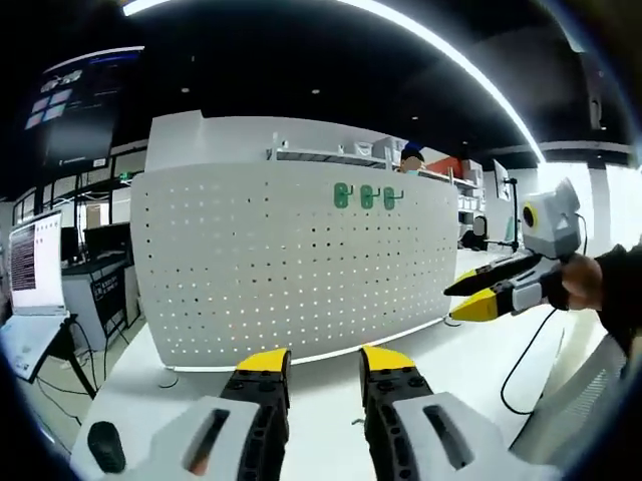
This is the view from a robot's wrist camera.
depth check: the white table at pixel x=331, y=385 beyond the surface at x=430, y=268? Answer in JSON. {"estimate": false}
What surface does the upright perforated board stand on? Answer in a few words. A white table
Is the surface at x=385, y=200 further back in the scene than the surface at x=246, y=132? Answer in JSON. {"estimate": false}
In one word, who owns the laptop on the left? Unknown
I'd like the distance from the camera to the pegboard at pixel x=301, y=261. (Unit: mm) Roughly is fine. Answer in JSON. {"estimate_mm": 352}
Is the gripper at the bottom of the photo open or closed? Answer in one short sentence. The gripper is open.
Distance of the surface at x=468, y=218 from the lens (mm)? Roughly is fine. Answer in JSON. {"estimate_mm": 3398}
